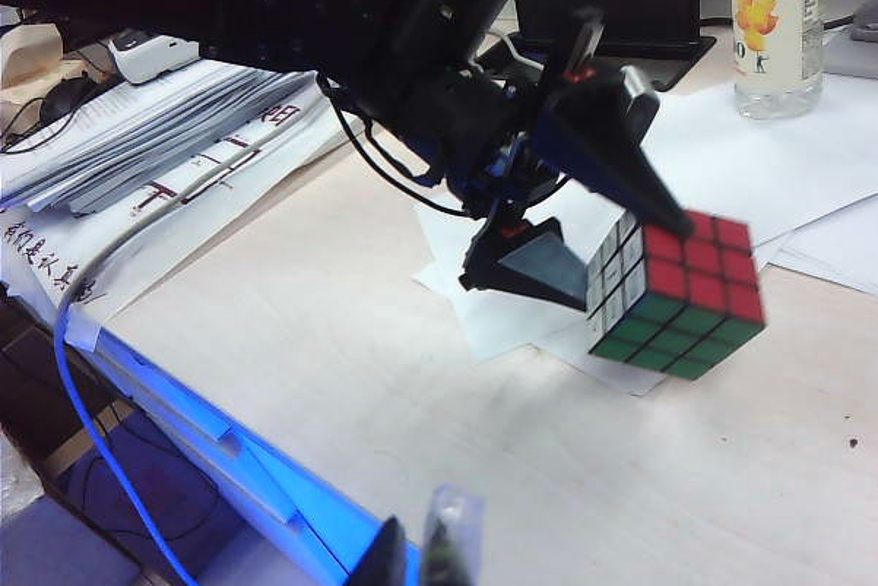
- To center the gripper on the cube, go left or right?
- The side of the gripper that the cube is on is the right.
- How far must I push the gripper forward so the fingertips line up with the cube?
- Counting only the direction the gripper points, the cube is ahead of the jaw tips by 0.176 m.
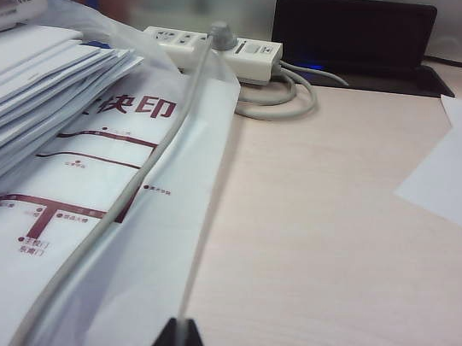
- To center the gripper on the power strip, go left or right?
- The side of the gripper that the power strip is on is the right.
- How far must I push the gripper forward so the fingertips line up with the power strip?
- Counting only the direction the gripper points, the power strip is ahead of the jaw tips by 0.428 m.
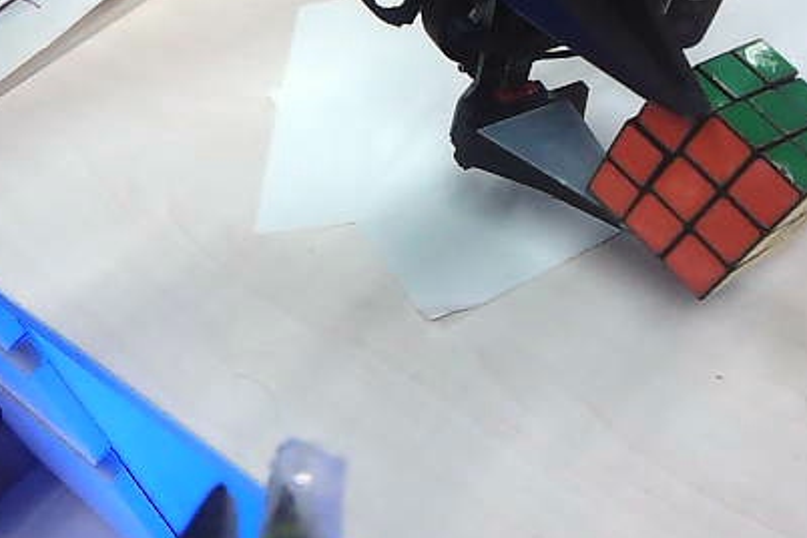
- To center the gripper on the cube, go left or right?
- The side of the gripper that the cube is on is the right.
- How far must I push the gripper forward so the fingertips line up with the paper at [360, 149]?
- Counting only the direction the gripper points, the paper at [360, 149] is ahead of the jaw tips by 0.346 m.
